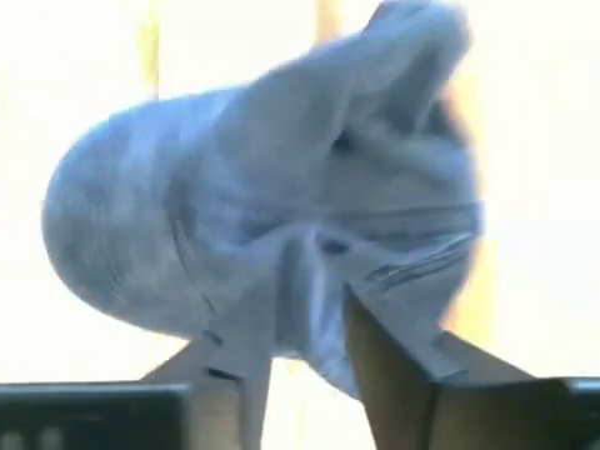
Operator: distance from camera to point x=188, y=29, in centimetres?
Robot: Roughly 21.9 centimetres
Operator: distance from camera to point x=9, y=408, in centimetres?
Robot: Roughly 3.3 centimetres
Operator: distance from camera to point x=575, y=313, in centimetres?
Robot: Roughly 18.5 centimetres
